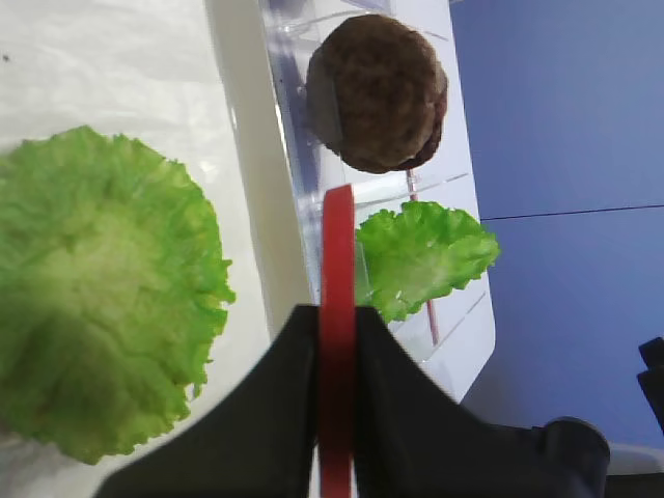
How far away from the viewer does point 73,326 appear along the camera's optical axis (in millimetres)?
173

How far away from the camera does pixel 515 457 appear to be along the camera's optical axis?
0.061 metres

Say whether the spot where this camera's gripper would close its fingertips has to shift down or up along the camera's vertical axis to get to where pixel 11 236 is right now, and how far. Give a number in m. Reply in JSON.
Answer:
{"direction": "up", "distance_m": 0.025}

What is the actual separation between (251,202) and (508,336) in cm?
85.0

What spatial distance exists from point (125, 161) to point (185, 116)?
6.0cm

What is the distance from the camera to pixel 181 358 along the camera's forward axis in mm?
207

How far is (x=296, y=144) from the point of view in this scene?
325mm

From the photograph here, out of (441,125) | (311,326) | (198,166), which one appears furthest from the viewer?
(441,125)

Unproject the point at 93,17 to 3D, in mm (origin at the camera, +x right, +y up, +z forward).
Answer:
(-100, 87, 214)

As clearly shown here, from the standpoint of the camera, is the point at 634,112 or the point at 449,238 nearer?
the point at 449,238

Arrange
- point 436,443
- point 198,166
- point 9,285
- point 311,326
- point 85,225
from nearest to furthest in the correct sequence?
point 436,443 < point 311,326 < point 9,285 < point 85,225 < point 198,166

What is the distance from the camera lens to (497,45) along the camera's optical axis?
2.865ft

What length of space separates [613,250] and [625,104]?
24.4 cm

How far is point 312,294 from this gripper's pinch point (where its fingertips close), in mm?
168

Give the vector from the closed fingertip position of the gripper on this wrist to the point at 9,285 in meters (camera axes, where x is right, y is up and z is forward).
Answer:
(-0.100, 0.010, 0.035)

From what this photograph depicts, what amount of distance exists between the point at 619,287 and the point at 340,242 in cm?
92.5

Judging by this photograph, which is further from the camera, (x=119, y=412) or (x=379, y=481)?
(x=119, y=412)

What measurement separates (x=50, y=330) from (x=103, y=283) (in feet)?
0.077

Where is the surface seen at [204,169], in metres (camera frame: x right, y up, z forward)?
(-0.064, 0.028, 0.254)

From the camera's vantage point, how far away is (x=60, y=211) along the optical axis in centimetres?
17.3

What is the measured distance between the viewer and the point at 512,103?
0.890m

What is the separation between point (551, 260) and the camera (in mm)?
929

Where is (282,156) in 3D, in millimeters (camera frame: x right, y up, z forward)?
(-28, 38, 276)

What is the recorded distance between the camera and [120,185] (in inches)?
7.65

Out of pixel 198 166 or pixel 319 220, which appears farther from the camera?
pixel 319 220

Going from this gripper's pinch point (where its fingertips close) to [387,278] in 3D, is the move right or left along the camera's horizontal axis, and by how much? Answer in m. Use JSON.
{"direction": "right", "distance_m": 0.035}

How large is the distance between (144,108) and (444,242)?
199 millimetres
